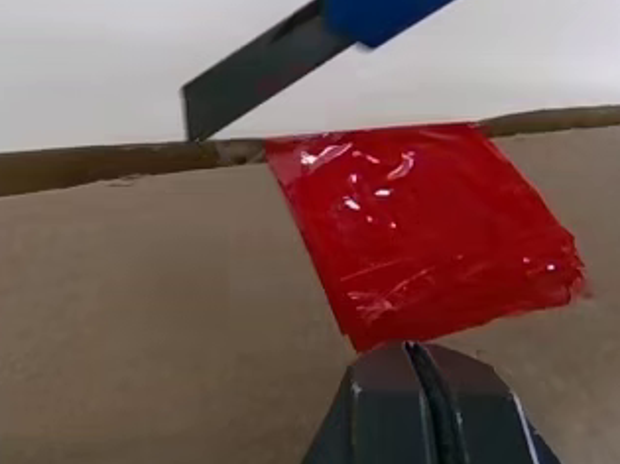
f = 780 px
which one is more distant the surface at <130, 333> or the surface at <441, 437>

the surface at <130, 333>

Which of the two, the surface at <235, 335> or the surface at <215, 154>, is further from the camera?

the surface at <215, 154>

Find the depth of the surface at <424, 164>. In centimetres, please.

14.6 centimetres

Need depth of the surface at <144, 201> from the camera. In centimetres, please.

12.7 centimetres

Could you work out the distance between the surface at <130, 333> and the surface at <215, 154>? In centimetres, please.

4.5 centimetres

